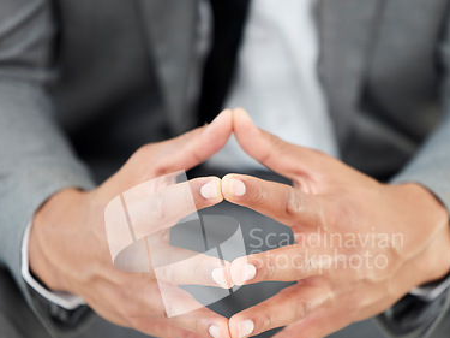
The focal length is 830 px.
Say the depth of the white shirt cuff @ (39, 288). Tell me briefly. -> It's 57.3 centimetres away.
